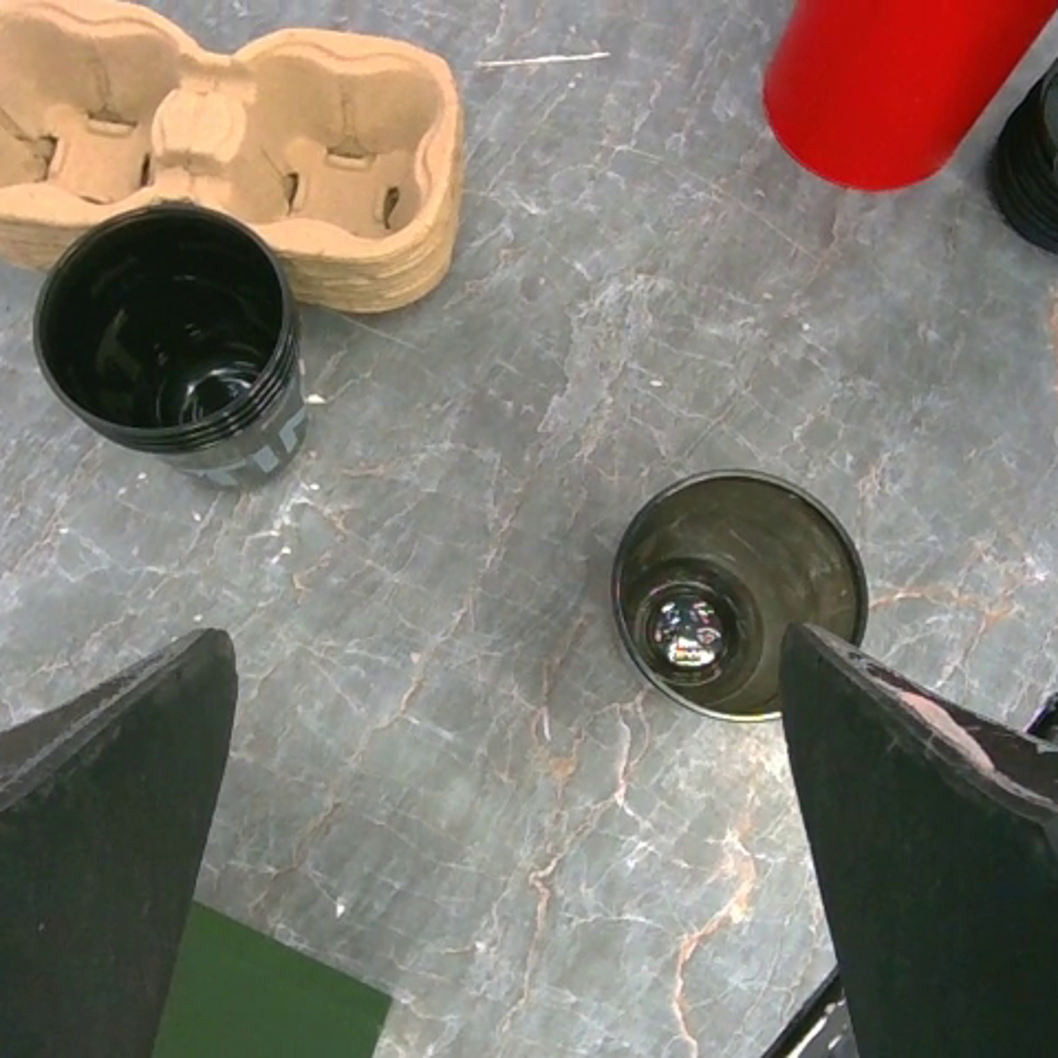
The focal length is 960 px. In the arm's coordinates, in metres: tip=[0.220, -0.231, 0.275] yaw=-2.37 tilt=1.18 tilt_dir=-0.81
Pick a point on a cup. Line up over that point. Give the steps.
Cup: pixel (166, 318)
Spot straight below the gripper: (499, 762)
Error right in the picture ~ -0.133 m
Error up in the picture ~ 0.171 m
Picture right, in the arm's axes = (cos(yaw), sin(yaw)) = (cos(-2.37), sin(-2.37)) = (-0.717, -0.697)
Picture up, in the arm's axes = (-sin(yaw), cos(yaw)) = (0.697, -0.717)
Move = error right * picture right + error up * picture up = -0.133 * (-0.717, -0.697) + 0.171 * (0.697, -0.717) = (0.215, -0.030) m
New position = tip + move = (0.220, -0.231) + (0.215, -0.030) = (0.435, -0.261) m
Length of the move = sqrt(0.215**2 + (-0.030)**2) = 0.217 m
Already lined up (within 0.02 m)? 0.217 >= 0.02, so no
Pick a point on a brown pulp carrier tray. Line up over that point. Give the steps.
Brown pulp carrier tray: pixel (93, 120)
Spot straight below the gripper: (499, 762)
Error right in the picture ~ -0.181 m
Error up in the picture ~ 0.279 m
Picture right, in the arm's axes = (cos(yaw), sin(yaw)) = (cos(-2.37), sin(-2.37)) = (-0.717, -0.697)
Picture up, in the arm's axes = (-sin(yaw), cos(yaw)) = (0.697, -0.717)
Move = error right * picture right + error up * picture up = -0.181 * (-0.717, -0.697) + 0.279 * (0.697, -0.717) = (0.324, -0.074) m
New position = tip + move = (0.220, -0.231) + (0.324, -0.074) = (0.544, -0.305) m
Length of the move = sqrt(0.324**2 + (-0.074)**2) = 0.332 m
Already lined up (within 0.02 m)? 0.332 >= 0.02, so no
